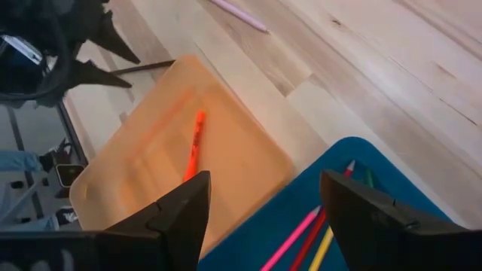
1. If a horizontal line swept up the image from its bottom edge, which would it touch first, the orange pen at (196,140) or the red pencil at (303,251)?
the red pencil
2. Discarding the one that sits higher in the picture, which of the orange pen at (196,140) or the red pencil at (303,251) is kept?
the red pencil
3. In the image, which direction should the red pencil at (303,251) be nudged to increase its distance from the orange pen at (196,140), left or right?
right
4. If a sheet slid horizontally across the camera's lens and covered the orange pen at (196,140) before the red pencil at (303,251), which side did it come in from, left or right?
left
